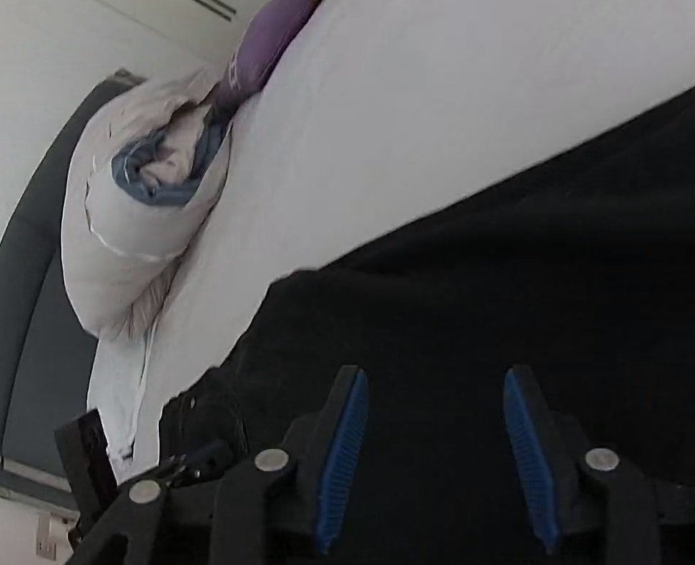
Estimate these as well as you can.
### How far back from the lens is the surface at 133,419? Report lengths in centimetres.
103.9

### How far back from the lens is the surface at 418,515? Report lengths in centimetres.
18.7

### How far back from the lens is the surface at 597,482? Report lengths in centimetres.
6.5

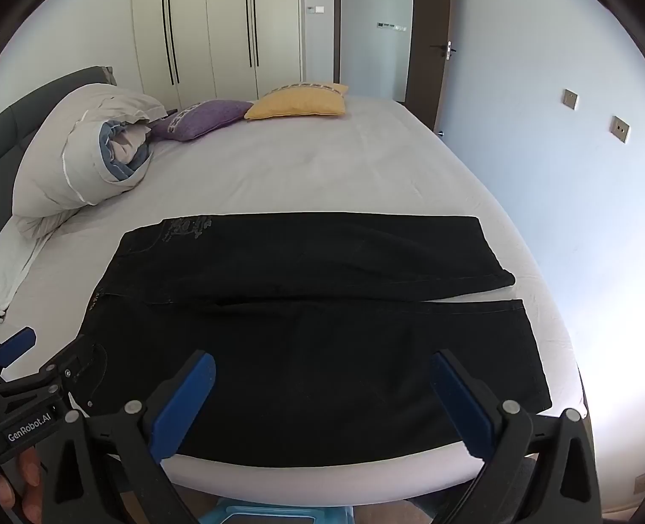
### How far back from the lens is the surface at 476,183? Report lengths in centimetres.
65.9

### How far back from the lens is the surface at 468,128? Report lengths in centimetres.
166.6

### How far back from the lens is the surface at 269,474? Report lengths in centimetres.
20.5

